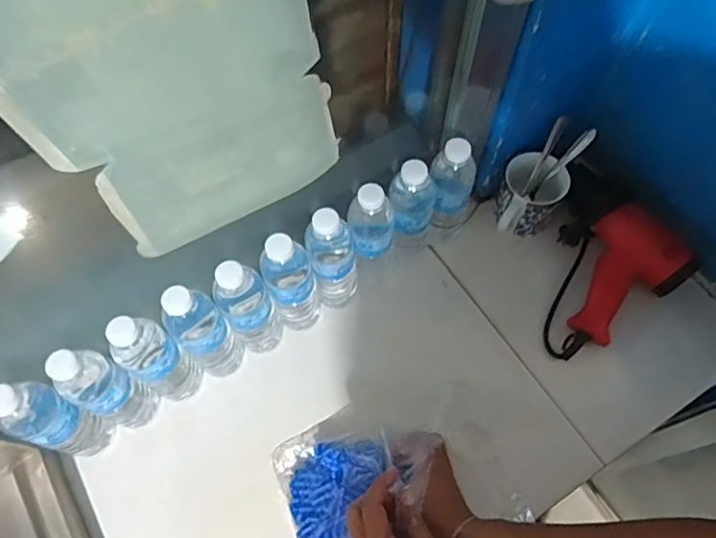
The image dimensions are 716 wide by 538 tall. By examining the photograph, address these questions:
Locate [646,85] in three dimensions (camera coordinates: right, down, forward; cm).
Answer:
(39.0, -24.9, 73.6)

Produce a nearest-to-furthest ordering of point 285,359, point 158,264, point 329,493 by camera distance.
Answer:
point 158,264 → point 329,493 → point 285,359

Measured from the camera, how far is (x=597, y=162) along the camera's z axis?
0.835 metres

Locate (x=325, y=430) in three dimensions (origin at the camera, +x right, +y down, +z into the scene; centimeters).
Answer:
(-4.2, 21.2, 71.3)

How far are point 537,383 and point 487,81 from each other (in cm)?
39.7

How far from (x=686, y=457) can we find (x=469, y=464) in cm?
89.6

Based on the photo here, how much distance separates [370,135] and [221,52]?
0.973 feet

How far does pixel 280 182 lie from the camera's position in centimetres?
60.4

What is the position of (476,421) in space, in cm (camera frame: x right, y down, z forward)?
(15.7, 20.2, 72.2)

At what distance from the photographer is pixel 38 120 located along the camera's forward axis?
38.2 centimetres

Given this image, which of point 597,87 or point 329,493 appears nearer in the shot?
point 329,493

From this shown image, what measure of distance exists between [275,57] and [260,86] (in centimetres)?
3.0

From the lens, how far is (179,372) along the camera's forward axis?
70.6cm

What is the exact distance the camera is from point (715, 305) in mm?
774

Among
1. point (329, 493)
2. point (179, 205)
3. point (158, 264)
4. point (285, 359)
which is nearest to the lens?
point (179, 205)

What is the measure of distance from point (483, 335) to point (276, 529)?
369 millimetres

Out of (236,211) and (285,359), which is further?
(285,359)

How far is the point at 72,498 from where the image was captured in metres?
0.673

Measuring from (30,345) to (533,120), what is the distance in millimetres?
669

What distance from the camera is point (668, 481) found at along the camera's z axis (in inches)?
50.96

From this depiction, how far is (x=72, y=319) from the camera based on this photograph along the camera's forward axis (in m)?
0.571

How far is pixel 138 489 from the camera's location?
0.682 m

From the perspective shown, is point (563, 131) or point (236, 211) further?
point (563, 131)
